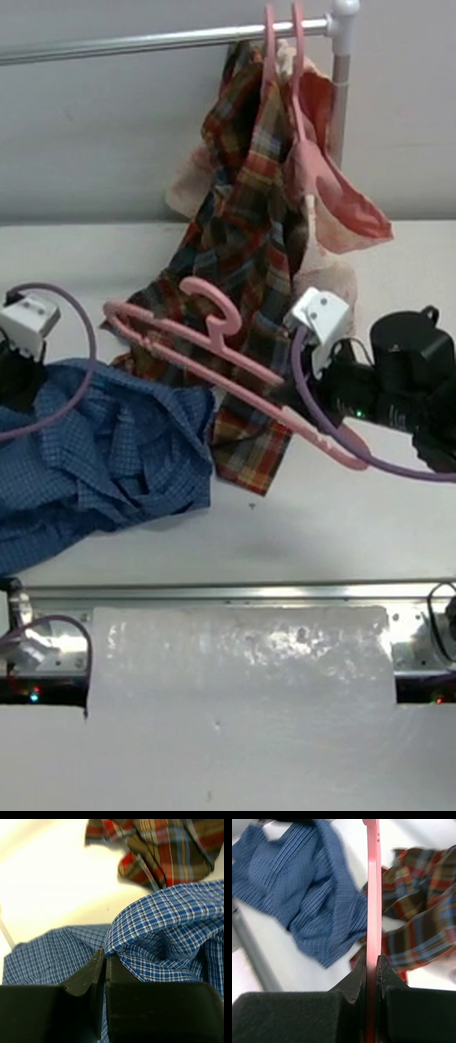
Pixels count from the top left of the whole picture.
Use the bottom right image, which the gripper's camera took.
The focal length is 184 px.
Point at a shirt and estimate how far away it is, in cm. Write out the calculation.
Pixel: (298, 879)
Endpoints: (275, 918), (338, 837)
Size in pixels = √((338 − 275)² + (918 − 837)²) = 103 px
Actual size ≈ 20.8 cm
Distance from the camera = focal length × actual size / size in pixels = 184 × 20.8 / 103 = 37.2 cm
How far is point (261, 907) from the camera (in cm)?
46.0
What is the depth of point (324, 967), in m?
0.414
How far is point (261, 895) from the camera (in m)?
0.465
